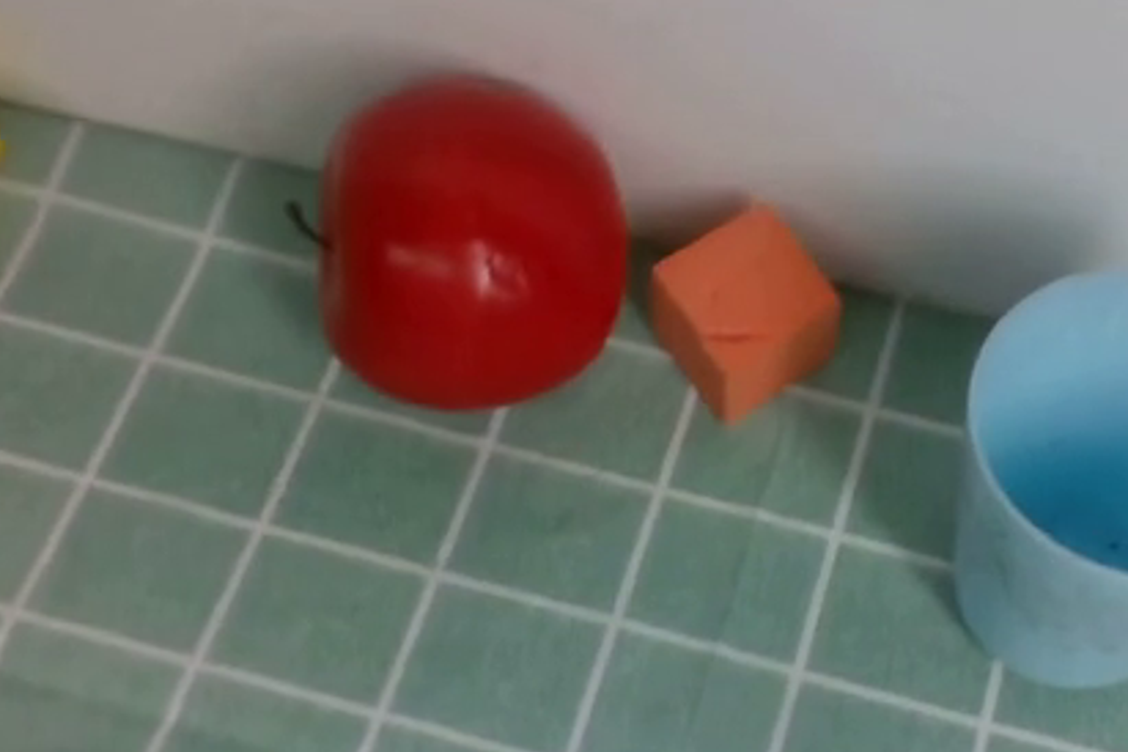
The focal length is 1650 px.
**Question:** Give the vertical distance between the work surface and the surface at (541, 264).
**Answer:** Around 7cm

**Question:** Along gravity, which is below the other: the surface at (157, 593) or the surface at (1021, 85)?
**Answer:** The surface at (157, 593)

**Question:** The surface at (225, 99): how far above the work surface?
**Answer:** Around 3cm

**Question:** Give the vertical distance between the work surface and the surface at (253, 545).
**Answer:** Around 0cm

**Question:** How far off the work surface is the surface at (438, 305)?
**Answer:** Around 6cm

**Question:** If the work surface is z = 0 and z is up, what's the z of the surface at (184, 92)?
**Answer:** Around 3cm

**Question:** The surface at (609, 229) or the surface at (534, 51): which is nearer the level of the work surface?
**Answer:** The surface at (609, 229)

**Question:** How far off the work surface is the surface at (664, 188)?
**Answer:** Around 3cm

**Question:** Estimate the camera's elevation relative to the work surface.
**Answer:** Around 40cm

